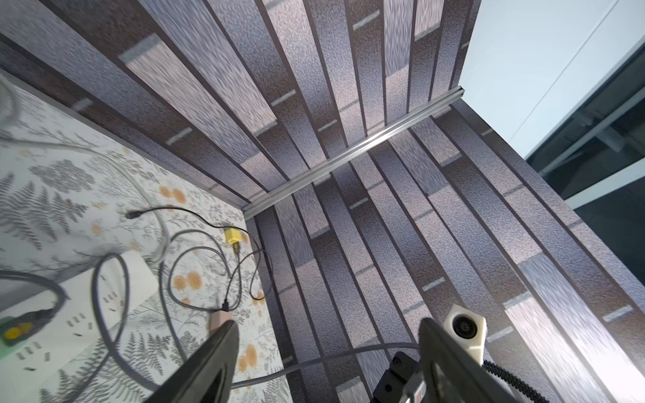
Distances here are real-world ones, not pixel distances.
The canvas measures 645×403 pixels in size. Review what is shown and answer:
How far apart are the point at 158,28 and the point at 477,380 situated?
0.565 metres

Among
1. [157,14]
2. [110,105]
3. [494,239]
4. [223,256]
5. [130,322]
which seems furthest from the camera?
[494,239]

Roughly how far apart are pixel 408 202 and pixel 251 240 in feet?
1.962

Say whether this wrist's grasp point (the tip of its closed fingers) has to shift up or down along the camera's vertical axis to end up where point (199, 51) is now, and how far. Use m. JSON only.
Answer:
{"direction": "up", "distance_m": 0.321}

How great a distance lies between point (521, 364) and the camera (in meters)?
0.567

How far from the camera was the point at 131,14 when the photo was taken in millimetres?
362

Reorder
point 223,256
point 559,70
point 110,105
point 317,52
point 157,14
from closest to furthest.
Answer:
point 157,14 → point 110,105 → point 317,52 → point 223,256 → point 559,70

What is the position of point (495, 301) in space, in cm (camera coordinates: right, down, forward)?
(46.6, 25.9, 62.1)

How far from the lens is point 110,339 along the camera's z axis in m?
0.284

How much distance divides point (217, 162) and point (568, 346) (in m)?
1.029

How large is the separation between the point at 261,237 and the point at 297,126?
42.6 centimetres

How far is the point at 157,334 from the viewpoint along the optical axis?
1.172 feet

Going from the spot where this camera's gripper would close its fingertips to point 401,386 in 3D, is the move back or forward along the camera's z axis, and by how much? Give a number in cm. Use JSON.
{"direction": "forward", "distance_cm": 12.6}

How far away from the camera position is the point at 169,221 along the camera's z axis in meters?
0.489

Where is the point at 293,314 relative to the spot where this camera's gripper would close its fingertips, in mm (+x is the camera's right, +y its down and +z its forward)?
(-106, 302, 654)

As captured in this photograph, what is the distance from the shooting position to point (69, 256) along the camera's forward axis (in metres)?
0.297

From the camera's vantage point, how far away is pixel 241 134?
636 mm

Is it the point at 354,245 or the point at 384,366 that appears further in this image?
the point at 354,245

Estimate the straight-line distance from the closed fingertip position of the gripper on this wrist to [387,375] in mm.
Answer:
189

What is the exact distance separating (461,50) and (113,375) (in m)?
1.075

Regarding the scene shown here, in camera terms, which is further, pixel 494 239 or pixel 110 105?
pixel 494 239

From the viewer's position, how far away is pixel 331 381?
65.9 centimetres

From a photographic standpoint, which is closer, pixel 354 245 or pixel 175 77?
pixel 175 77

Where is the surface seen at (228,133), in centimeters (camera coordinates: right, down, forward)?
(-26.5, -17.0, 61.4)

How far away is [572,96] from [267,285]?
221.6 centimetres

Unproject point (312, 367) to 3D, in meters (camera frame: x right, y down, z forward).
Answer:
(-0.039, 0.472, 0.682)

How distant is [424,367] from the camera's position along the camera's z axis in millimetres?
82
